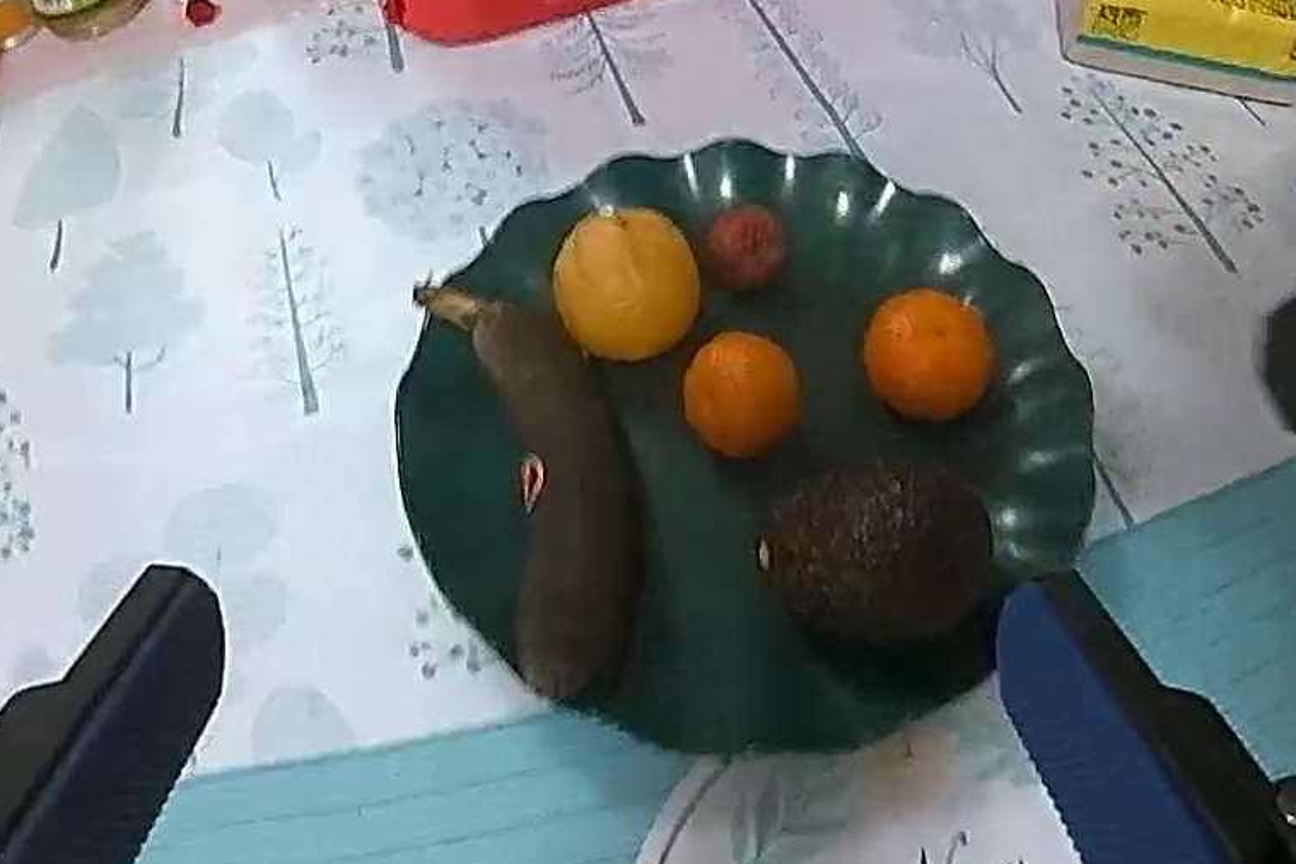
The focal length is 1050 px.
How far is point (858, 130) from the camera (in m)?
0.465
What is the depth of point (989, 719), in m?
0.304
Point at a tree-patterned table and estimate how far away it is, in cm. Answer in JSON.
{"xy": [91, 233], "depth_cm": 45.3}
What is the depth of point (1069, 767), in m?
0.089
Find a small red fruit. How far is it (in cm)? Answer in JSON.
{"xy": [747, 246], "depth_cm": 39.0}
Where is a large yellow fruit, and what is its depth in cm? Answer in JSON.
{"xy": [627, 279], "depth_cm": 35.8}
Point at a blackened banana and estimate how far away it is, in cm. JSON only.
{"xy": [562, 506], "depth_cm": 32.1}
